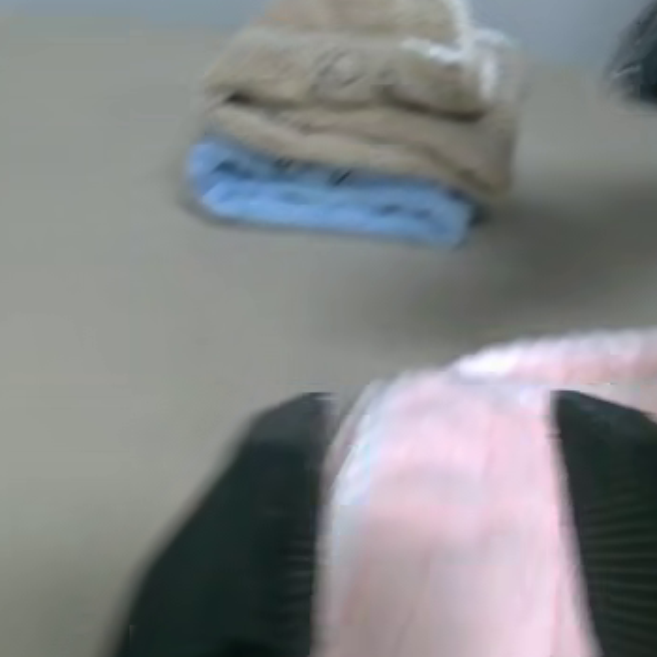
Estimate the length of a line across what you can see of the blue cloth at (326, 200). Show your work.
Actual size: about 15.0 cm
Endpoints: (189, 171), (468, 231)
Apparent size = sqrt((468 - 189)^2 + (231 - 171)^2) = 285 px
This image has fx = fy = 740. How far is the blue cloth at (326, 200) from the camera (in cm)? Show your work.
Distance = focal length * actual size / apparent size = 740 * 15.0 / 285 = 38.9 cm
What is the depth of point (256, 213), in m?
0.396
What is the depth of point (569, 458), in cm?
9.5
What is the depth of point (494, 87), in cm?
37.5
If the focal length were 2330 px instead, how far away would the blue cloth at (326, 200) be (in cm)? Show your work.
Distance = focal length * actual size / apparent size = 2330 * 15.0 / 285 = 122.6 cm
